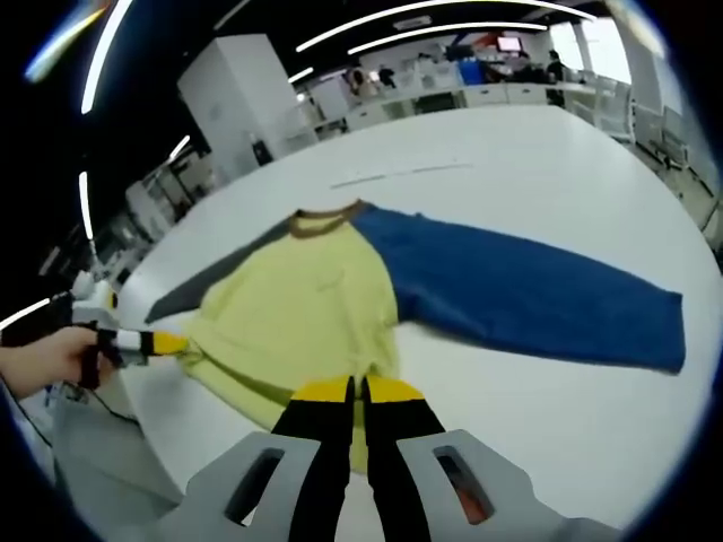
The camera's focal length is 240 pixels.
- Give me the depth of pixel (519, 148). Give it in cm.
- 34.1 cm
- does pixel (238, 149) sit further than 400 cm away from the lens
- nope
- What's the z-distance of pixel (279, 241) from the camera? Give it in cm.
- 37.9 cm
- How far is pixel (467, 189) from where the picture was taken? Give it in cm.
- 29.8 cm
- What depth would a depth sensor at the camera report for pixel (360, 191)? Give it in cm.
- 41.3 cm
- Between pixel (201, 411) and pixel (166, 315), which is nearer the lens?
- pixel (201, 411)
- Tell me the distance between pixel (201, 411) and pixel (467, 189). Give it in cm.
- 43.6 cm
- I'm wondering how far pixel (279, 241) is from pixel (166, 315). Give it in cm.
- 31.4 cm
